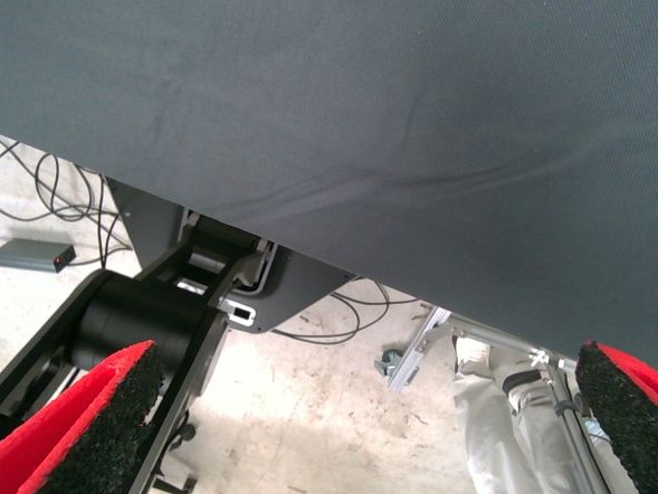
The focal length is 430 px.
distance between the surface at [640, 319] and the surface at [278, 102]: 240 millimetres.
the surface at [636, 66] observed depth: 186 millimetres.
the surface at [278, 102] or the surface at [3, 218] nearer camera: The surface at [278, 102].
